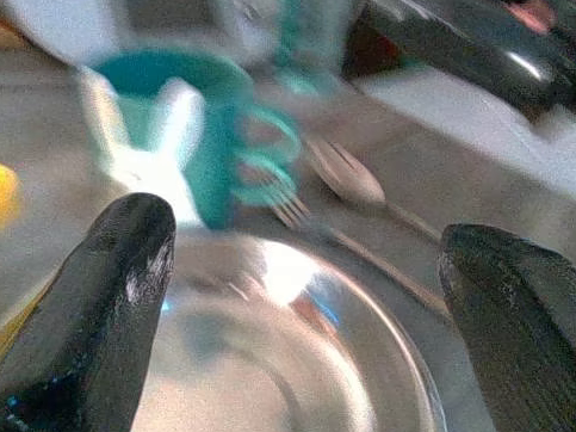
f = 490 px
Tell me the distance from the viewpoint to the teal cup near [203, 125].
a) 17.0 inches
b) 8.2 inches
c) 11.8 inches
b) 8.2 inches
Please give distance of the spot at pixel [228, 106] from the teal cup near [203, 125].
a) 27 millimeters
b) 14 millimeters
b) 14 millimeters
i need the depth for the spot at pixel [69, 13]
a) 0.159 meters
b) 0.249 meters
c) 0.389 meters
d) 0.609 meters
c) 0.389 meters
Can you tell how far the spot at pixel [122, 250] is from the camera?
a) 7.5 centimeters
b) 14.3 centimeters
a) 7.5 centimeters
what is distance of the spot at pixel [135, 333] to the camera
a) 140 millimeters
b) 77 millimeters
b) 77 millimeters
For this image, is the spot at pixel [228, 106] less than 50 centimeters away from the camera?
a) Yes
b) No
a) Yes
